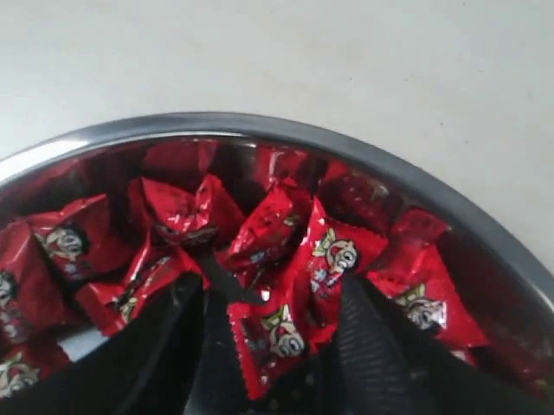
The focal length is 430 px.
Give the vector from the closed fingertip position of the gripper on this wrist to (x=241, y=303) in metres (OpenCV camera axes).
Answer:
(-0.011, 0.004, 0.015)

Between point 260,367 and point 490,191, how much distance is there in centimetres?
10.7

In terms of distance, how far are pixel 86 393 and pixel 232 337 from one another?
83mm

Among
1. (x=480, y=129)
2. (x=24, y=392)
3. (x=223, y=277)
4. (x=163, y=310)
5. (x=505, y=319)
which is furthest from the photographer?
(x=480, y=129)

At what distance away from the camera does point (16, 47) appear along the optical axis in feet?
0.598

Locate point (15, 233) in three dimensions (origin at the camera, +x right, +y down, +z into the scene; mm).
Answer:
(-79, 14, 130)

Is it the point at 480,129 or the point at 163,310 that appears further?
the point at 480,129

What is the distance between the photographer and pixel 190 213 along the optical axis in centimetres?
13.6

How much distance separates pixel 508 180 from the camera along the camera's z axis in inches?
6.52

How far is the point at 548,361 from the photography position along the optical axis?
114mm

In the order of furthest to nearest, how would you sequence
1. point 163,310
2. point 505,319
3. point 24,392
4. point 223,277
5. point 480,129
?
point 480,129 > point 223,277 > point 505,319 > point 163,310 > point 24,392

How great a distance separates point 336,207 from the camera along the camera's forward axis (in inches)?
5.59

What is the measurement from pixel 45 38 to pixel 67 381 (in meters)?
0.165

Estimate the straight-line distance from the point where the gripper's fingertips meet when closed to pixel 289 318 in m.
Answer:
0.011

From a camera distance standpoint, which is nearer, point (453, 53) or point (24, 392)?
point (24, 392)

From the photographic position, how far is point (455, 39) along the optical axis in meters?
0.187

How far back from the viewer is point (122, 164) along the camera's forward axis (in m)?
0.132

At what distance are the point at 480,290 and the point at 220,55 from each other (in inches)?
5.24

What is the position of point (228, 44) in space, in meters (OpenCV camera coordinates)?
(-0.020, -0.062, 0.185)

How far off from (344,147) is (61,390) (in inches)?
3.66

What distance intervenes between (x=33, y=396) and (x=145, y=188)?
8.1 cm

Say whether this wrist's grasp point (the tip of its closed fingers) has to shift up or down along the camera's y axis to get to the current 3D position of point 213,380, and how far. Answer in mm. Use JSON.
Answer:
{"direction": "down", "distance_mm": 30}

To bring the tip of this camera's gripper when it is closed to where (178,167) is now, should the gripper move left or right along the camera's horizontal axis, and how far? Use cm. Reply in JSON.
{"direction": "left", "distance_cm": 3.0}

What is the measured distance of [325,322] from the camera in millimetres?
135

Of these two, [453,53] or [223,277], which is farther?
[453,53]

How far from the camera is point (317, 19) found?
0.190m

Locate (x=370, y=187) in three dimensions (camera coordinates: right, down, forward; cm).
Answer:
(2.9, -0.1, 13.0)
